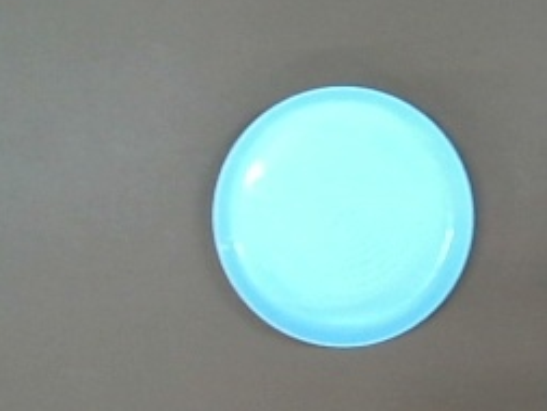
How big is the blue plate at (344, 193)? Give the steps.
Physical span ≈ 18.6 cm
Edges: (342, 87), (342, 347)
Apparent span = 347 − 87 = 260 px
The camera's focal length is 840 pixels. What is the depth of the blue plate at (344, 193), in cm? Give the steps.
Depth = focal length × physical span / apparent span = 840 × 18.6 / 260 = 60.1 cm
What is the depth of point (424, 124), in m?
0.598
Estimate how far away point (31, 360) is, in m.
0.616
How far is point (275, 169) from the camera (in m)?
0.604
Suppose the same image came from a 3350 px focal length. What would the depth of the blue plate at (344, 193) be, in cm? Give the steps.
Depth = focal length × physical span / apparent span = 3350 × 18.6 / 260 = 239.7 cm
